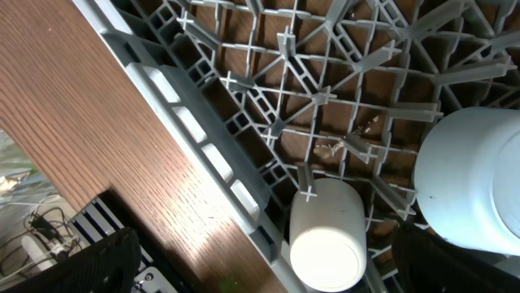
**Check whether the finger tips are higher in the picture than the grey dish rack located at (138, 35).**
nope

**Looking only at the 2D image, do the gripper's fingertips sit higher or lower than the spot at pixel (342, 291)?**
higher

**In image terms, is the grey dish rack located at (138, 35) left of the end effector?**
yep

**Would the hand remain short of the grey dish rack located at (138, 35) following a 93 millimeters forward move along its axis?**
yep

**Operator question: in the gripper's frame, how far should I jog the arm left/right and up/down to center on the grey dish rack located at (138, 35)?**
116 millimeters left, 58 millimeters up

